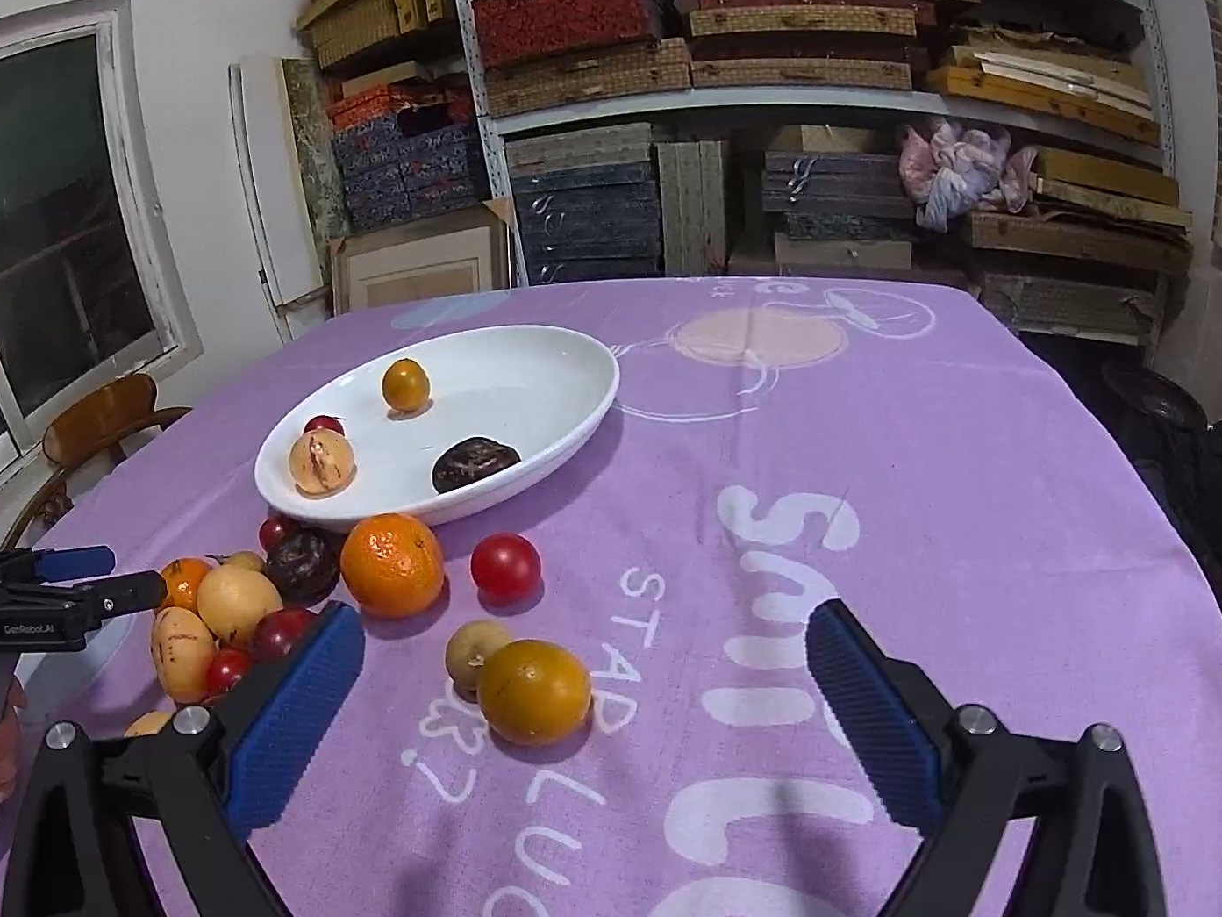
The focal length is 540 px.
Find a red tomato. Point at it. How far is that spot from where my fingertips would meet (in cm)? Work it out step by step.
Where the fingertips would meet: pixel (588, 605), depth ≈ 12.9 cm
Red tomato: pixel (506, 569), depth ≈ 22.5 cm
Ahead = object depth − fingertip depth = 22.5 − 12.9 = 9.6 cm
Right of the fingertips ≈ -3.4 cm
Down from the fingertips ≈ 1.1 cm
Distance = √(ahead² + right² + down²) = √(9.6² + (-3.4)² + 1.1²) = 10.2 cm
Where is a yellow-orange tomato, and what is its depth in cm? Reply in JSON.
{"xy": [536, 688], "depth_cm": 16.1}
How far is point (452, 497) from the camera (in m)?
0.250
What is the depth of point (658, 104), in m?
1.089
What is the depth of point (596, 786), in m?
0.158
